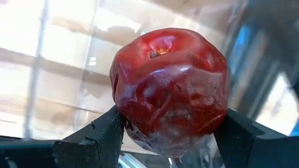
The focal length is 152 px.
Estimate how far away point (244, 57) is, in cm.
20.5
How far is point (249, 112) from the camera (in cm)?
23.6
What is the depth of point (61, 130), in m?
0.18
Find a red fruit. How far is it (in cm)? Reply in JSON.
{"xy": [170, 88], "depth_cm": 6.3}
